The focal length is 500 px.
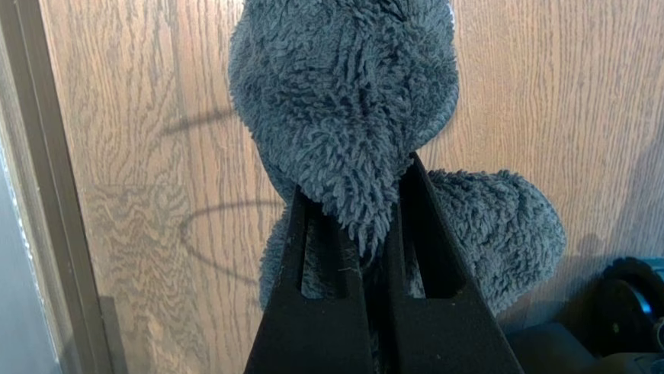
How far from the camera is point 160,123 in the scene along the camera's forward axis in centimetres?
48.2

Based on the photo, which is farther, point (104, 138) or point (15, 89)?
point (104, 138)

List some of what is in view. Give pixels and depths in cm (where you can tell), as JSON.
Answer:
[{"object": "floor", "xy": [589, 81], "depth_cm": 47.7}, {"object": "cloth", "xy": [345, 66]}]

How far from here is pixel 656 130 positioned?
499 millimetres

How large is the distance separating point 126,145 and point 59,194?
0.078 m

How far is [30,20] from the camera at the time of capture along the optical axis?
0.416 meters

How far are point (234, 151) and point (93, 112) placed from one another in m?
0.140

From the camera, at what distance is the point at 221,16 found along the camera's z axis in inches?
17.35

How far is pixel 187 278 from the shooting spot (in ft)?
1.841

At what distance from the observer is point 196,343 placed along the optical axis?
1.970 feet

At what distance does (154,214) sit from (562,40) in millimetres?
436

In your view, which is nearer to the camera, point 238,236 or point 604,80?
point 604,80

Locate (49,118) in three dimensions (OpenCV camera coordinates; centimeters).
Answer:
(-26.3, -6.3, 45.3)

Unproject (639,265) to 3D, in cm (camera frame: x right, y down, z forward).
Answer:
(30.1, 7.7, 50.5)

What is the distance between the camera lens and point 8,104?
40.1 centimetres

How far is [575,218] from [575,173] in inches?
2.10

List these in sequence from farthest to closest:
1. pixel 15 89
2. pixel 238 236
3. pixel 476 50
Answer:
1. pixel 238 236
2. pixel 476 50
3. pixel 15 89

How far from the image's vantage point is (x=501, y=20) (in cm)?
45.0
